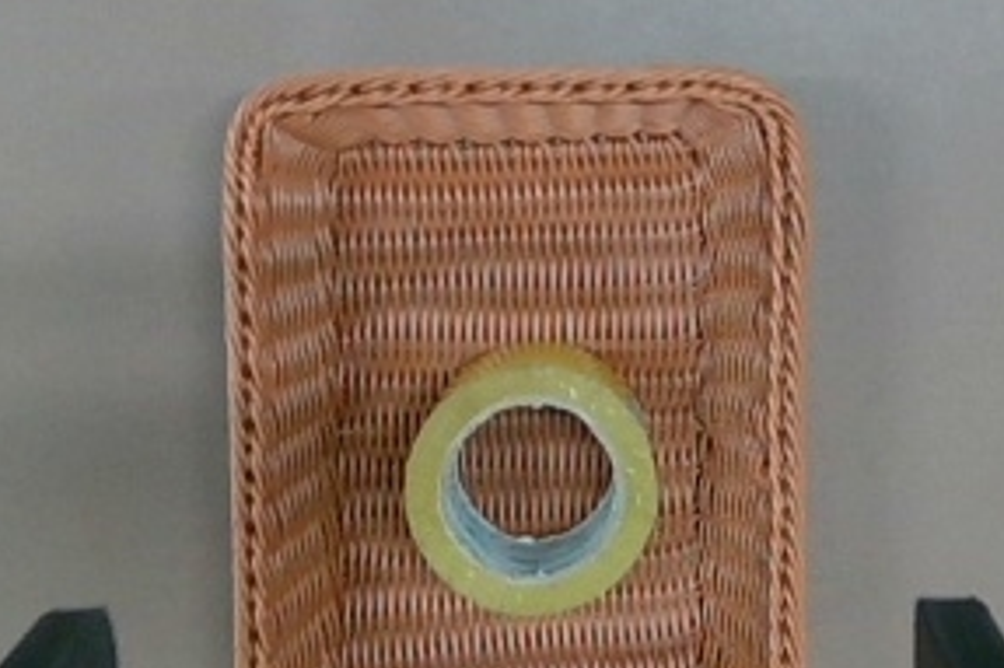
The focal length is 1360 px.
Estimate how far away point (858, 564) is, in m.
0.644
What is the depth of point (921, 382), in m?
0.639
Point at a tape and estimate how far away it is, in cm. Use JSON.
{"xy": [515, 575], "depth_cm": 59.8}
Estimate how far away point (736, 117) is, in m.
0.593
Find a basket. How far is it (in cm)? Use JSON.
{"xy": [425, 218], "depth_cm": 62.7}
